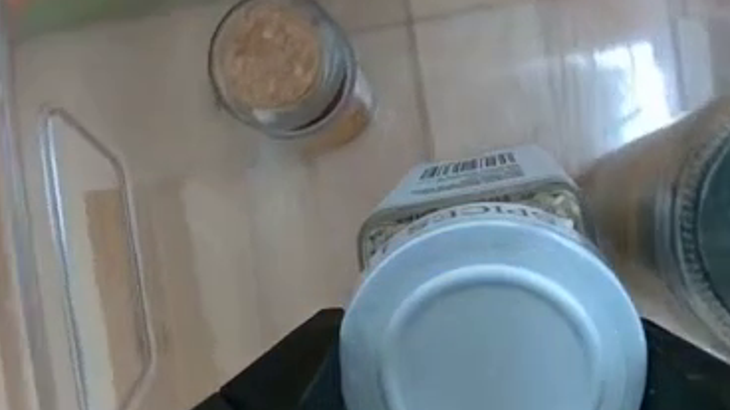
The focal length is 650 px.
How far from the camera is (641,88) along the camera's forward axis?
0.713 feet

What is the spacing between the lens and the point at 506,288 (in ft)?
0.288

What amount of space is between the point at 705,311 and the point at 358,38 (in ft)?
0.536

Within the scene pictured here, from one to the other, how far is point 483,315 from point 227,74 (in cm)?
12.0

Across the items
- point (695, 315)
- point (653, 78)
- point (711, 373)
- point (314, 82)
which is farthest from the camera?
point (653, 78)

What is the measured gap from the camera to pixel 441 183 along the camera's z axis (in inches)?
4.86

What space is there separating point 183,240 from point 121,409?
0.068m

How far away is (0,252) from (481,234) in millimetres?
229

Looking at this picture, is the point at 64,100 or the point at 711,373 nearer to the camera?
the point at 711,373

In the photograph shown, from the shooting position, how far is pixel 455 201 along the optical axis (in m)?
0.109

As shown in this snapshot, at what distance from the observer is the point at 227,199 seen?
24.3 centimetres

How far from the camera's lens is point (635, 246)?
127mm

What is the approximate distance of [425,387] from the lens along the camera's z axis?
0.091 metres

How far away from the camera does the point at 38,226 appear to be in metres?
0.255

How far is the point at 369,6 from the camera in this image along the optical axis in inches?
9.28

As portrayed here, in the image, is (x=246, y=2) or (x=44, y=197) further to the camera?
(x=44, y=197)

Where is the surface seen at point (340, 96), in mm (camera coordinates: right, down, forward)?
(-7, -32, 191)

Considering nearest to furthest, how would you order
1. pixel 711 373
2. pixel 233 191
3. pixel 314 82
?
pixel 711 373 → pixel 314 82 → pixel 233 191

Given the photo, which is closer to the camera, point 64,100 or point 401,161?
point 401,161

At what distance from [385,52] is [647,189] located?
0.131 metres

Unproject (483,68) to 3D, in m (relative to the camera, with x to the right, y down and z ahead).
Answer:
(0.042, -0.048, 0.228)

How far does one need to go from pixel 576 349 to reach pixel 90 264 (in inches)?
8.30

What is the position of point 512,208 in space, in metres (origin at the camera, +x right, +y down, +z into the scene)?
(0.023, 0.001, 0.096)
